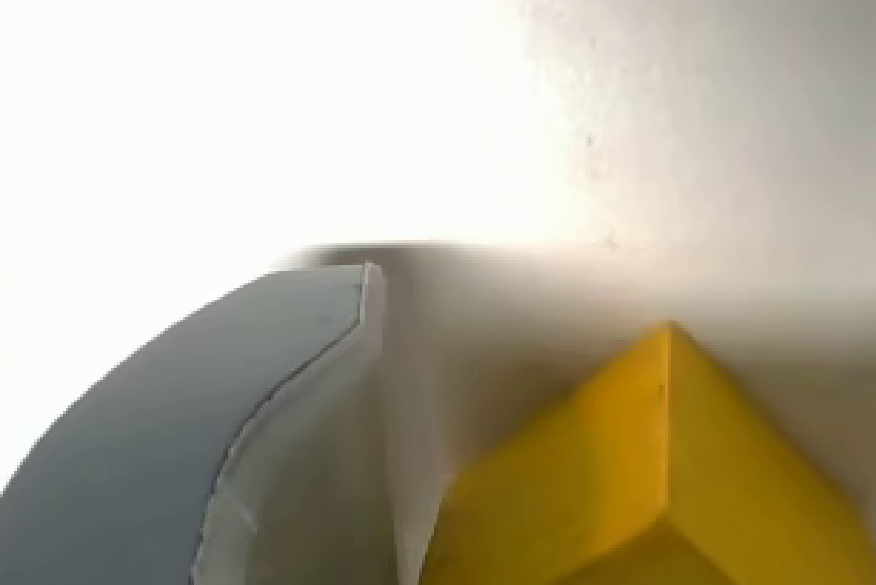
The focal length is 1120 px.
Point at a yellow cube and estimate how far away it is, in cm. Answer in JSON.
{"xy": [652, 566], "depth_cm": 11.0}
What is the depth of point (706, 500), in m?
0.115
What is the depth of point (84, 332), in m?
0.160
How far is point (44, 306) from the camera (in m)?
0.160
